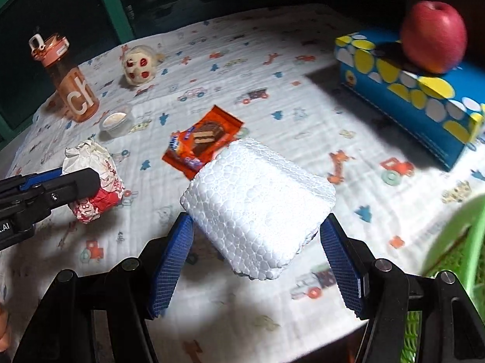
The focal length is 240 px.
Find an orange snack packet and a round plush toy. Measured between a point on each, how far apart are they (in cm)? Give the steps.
Orange snack packet: pixel (202, 140), depth ≈ 29.9 cm
Round plush toy: pixel (138, 66), depth ≈ 44.0 cm
Gap across the image ≈ 24.9 cm
Depth gap = 44.0 - 29.9 = 14.1 cm
Straight-line distance = sqrt(gap across the image^2 + depth gap^2) = sqrt(24.9^2 + 14.1^2) = 28.6 cm
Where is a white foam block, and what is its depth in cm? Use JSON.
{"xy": [259, 204], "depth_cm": 10.4}
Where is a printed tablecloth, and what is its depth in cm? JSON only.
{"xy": [294, 123], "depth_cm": 31.9}
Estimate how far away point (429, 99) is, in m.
0.20
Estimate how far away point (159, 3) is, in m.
0.55
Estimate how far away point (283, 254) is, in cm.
9.1
